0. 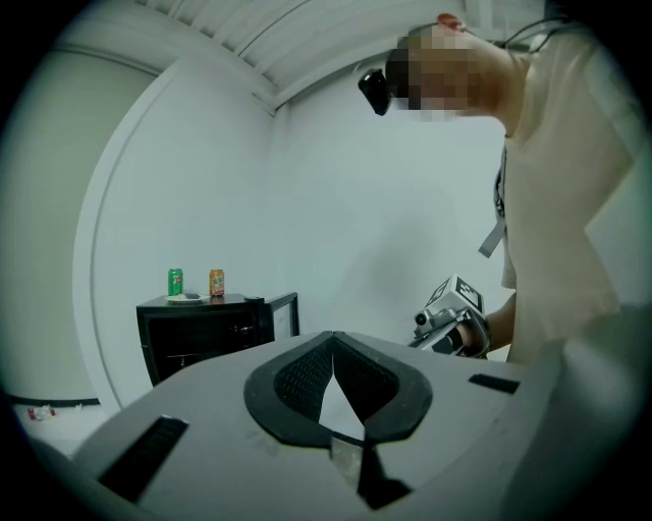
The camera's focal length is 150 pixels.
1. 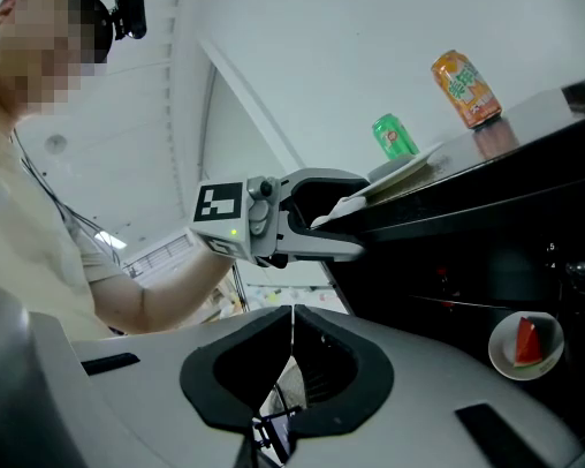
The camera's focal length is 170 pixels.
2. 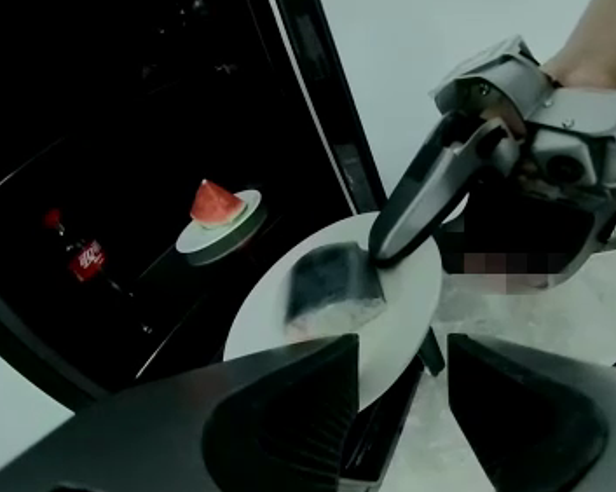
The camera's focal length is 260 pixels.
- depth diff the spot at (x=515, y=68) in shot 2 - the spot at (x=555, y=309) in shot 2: -51.0cm
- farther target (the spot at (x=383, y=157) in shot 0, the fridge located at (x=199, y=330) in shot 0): the spot at (x=383, y=157) in shot 0
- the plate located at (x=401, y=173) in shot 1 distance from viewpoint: 15.2cm
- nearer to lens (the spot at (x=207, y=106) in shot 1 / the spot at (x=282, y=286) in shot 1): the spot at (x=207, y=106) in shot 1
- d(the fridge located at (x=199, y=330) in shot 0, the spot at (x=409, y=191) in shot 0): 107.4cm
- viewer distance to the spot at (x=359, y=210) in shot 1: 15.5cm
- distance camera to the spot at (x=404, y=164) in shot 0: 61.4cm
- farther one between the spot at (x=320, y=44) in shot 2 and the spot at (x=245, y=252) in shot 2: the spot at (x=245, y=252) in shot 2
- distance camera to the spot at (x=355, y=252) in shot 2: 16.5cm
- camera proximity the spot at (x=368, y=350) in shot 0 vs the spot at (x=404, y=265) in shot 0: the spot at (x=368, y=350) in shot 0
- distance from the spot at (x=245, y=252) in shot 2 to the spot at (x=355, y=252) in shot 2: 45.6cm
